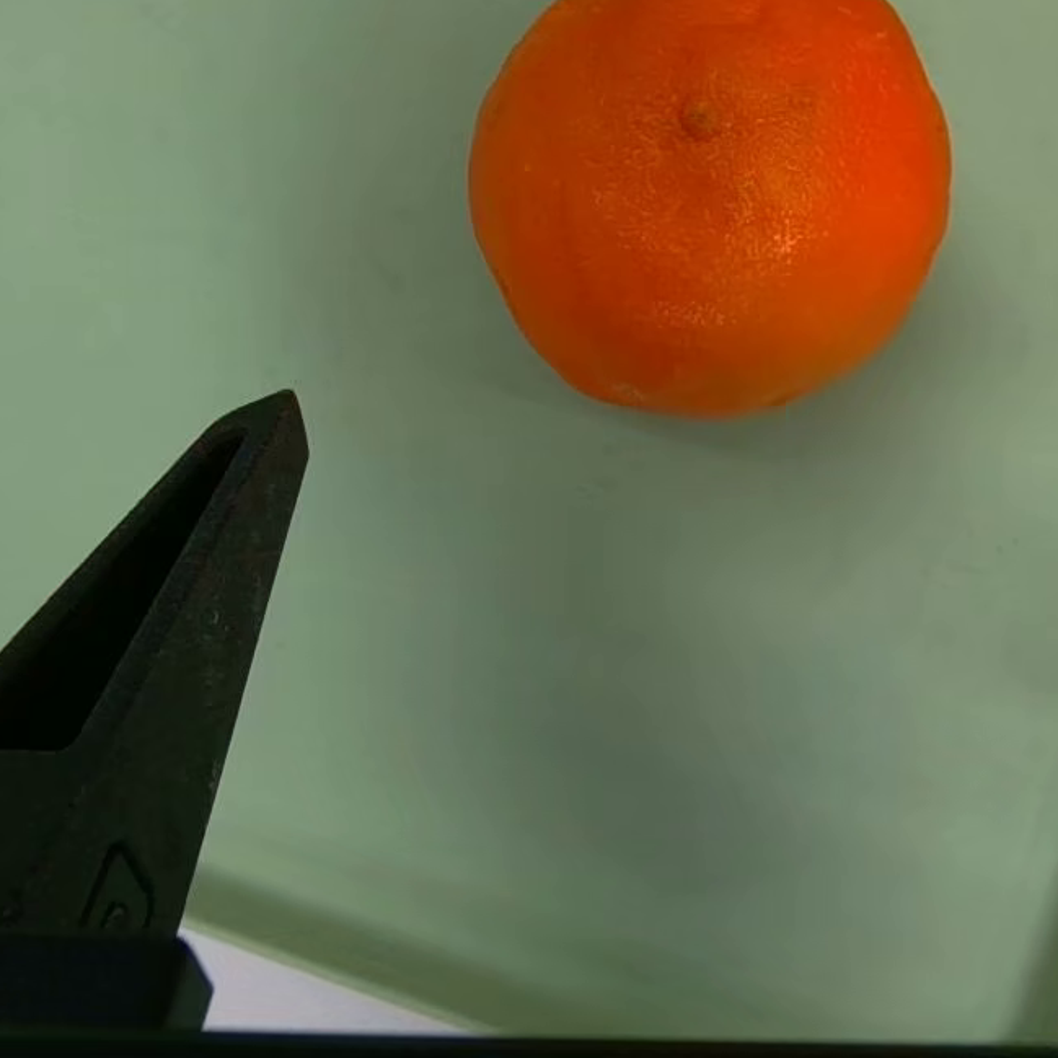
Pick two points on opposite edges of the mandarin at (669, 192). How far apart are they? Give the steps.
True size ~ 6.6 cm
Edges: (495, 277), (923, 70)
Size in pixels = sqrt((923 - 495)**2 + (277 - 70)**2) = 475 px
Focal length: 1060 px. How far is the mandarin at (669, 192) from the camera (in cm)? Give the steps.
Depth = focal length * true size / size in pixels = 1060 * 6.6 / 475 = 14.7 cm
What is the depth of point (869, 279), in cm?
14.7
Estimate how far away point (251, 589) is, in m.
0.10
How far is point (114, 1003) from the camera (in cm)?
5.5
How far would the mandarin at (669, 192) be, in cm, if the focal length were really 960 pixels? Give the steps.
Depth = focal length * true size / size in pixels = 960 * 6.6 / 475 = 13.3 cm
